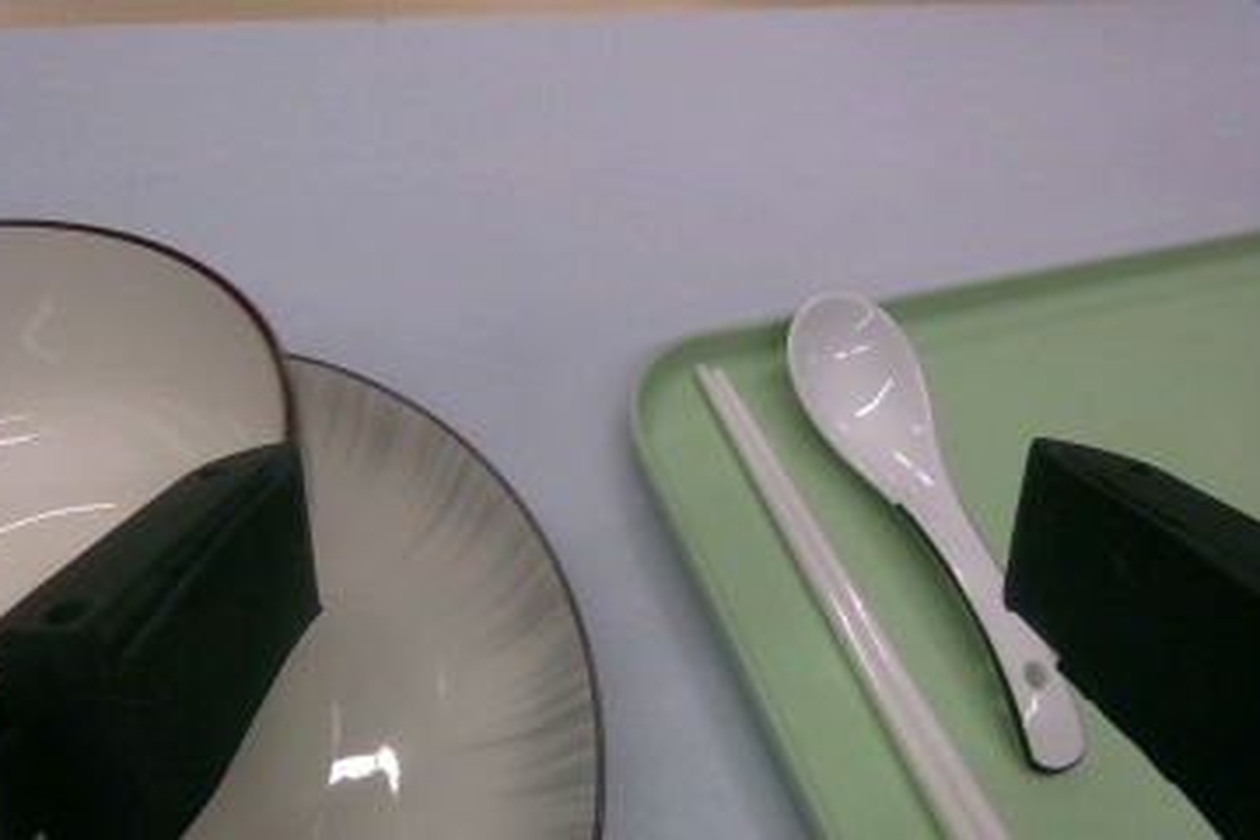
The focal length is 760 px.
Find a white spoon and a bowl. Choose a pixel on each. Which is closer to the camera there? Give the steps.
White spoon: pixel (855, 365), depth ≈ 22.5 cm
Bowl: pixel (61, 358), depth ≈ 15.4 cm
Comparison: 15.4 < 22.5
Closer to the camera: bowl
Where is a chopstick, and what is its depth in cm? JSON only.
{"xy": [953, 796], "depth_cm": 16.7}
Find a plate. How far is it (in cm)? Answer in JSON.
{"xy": [421, 736], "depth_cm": 15.4}
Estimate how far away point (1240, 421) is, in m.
0.256
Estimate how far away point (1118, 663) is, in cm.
7.5
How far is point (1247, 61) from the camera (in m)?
0.451
